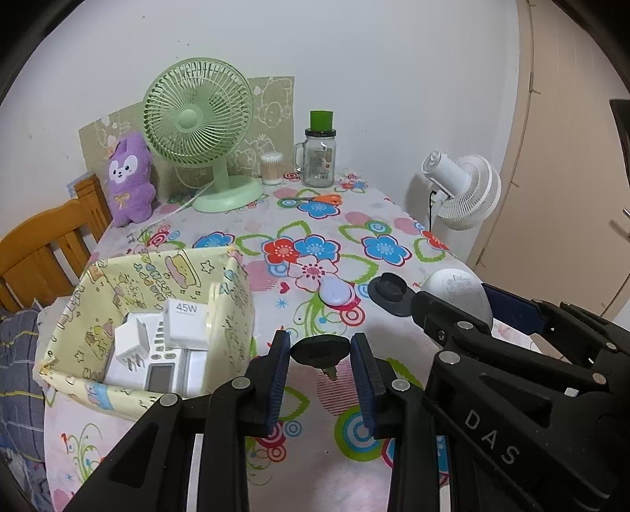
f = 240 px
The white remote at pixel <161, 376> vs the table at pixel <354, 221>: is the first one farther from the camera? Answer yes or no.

no

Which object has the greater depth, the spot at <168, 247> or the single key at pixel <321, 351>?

spot at <168, 247>

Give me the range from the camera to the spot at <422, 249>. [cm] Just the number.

38.6

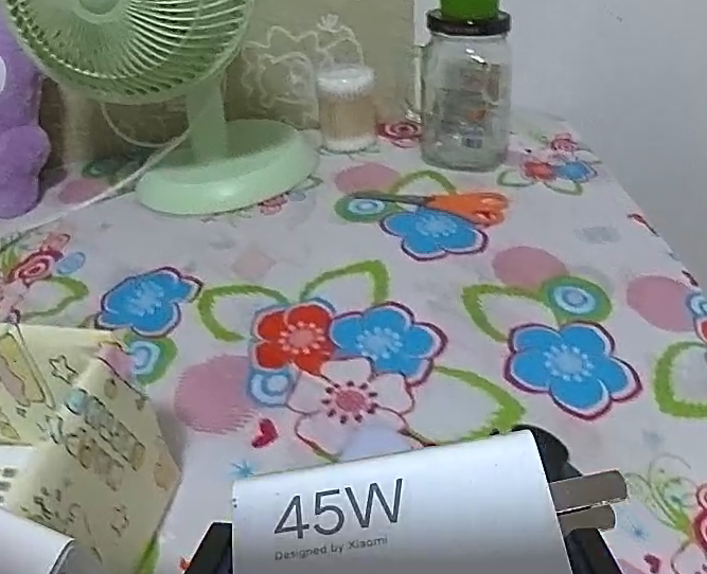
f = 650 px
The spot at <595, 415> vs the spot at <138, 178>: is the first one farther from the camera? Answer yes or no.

no

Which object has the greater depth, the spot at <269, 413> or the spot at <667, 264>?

spot at <667, 264>

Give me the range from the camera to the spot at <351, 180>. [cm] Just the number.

57.6

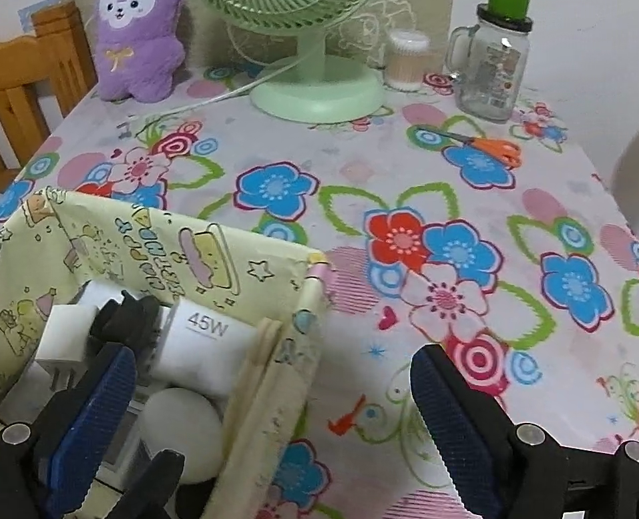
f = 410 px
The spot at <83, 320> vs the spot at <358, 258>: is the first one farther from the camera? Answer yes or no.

no

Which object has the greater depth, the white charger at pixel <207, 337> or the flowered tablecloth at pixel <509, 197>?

flowered tablecloth

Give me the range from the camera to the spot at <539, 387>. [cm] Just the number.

25.0

